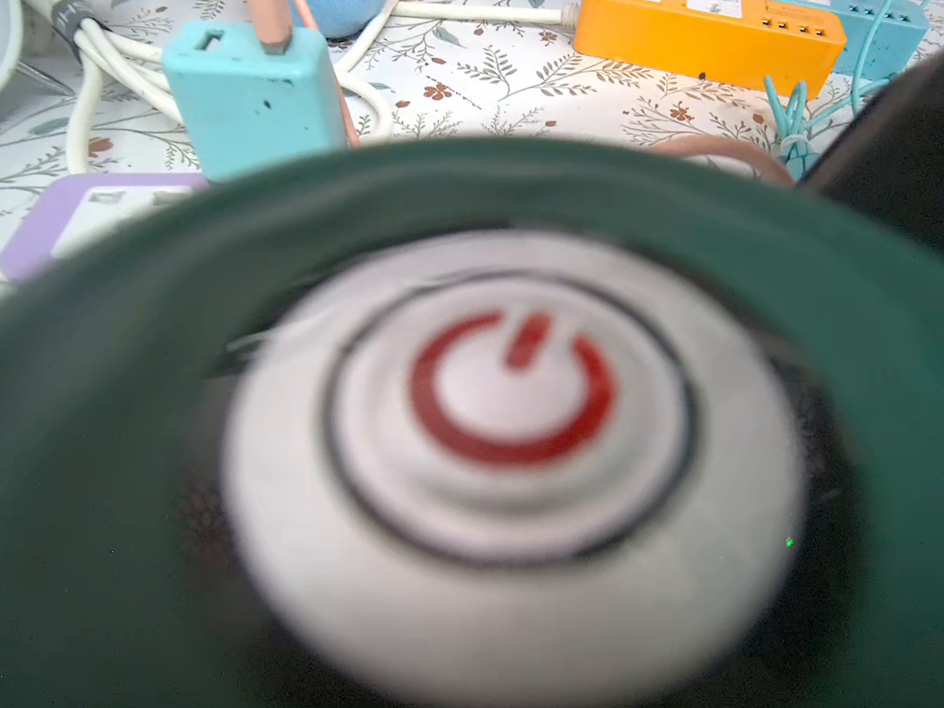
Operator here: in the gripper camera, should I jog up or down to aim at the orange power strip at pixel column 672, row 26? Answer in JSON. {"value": "up"}
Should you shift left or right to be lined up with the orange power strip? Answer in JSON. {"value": "right"}
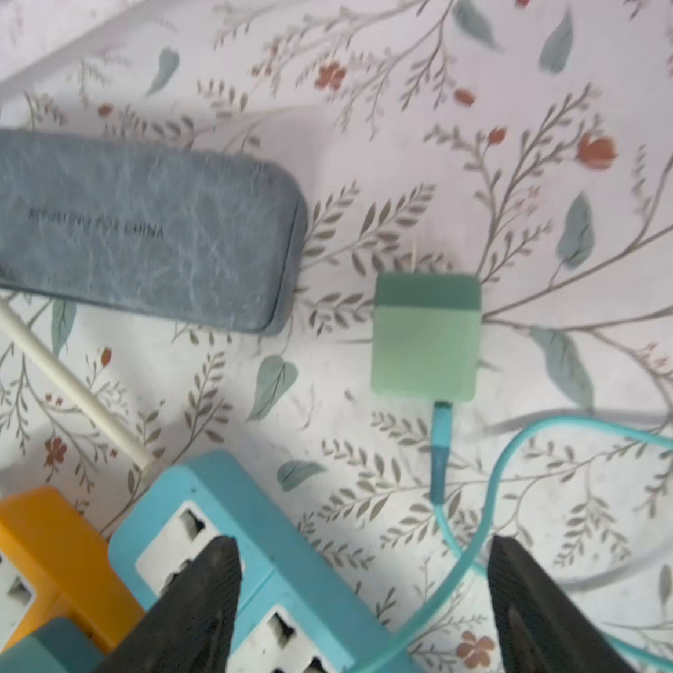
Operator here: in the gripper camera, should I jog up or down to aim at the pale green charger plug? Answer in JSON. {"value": "up"}
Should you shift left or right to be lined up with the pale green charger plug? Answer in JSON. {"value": "right"}
